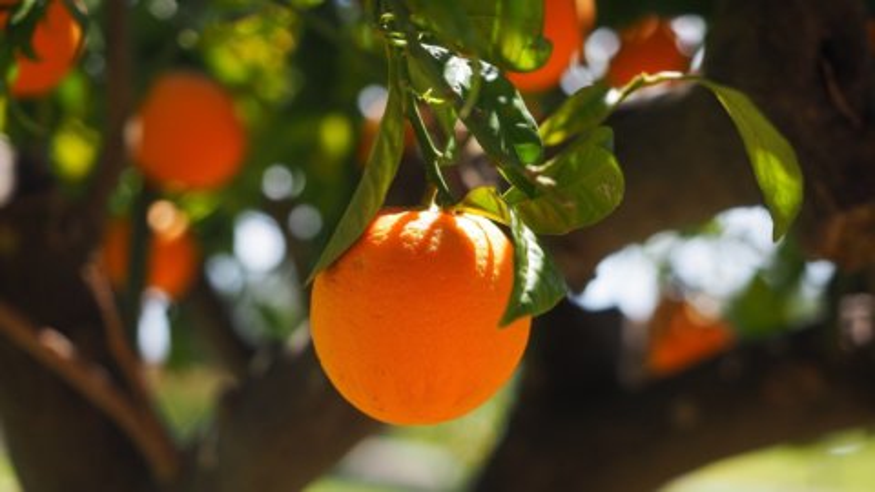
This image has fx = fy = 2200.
gripper aperture needed for the orange at <418, 317>?
Best guess: 7.6cm.
What's your best estimate of how long the green leaf at <370, 175> is?
I'd put the green leaf at <370, 175> at 8.2cm.
Tell me the distance from the viewpoint to the green leaf at <370, 175>.
74.2cm or so.
